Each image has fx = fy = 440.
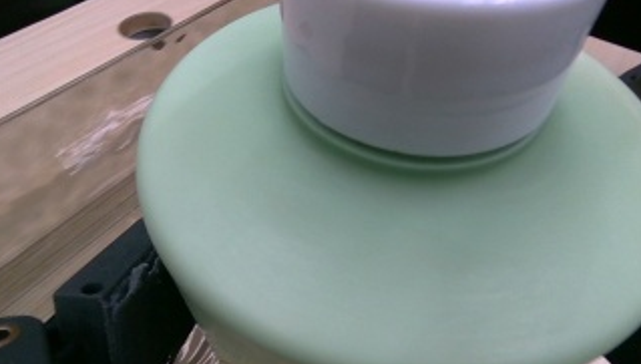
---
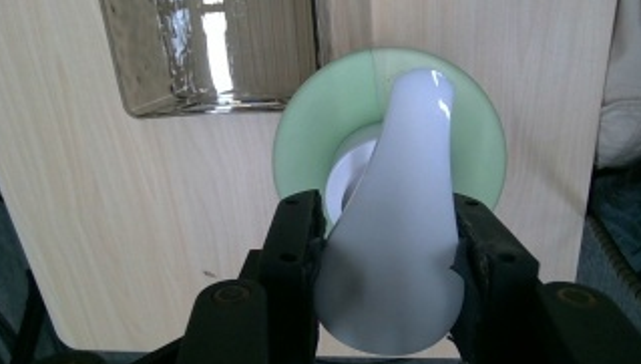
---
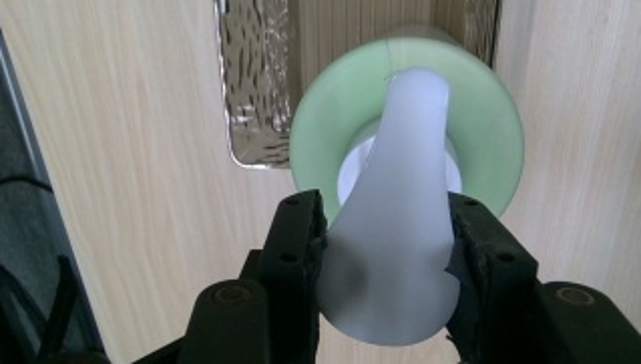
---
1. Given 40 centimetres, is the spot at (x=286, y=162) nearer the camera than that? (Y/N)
Y
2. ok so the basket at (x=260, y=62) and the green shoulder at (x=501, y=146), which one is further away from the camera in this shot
The basket
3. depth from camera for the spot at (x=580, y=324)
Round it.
6 centimetres
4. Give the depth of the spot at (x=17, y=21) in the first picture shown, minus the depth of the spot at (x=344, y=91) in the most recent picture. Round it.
135 centimetres
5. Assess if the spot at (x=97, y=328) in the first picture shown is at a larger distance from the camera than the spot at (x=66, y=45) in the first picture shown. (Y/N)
N
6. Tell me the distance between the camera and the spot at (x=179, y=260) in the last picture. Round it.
42 centimetres
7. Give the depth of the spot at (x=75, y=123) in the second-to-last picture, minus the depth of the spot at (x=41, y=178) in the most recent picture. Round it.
-77 centimetres
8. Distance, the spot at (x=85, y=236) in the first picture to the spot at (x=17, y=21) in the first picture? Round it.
162 centimetres
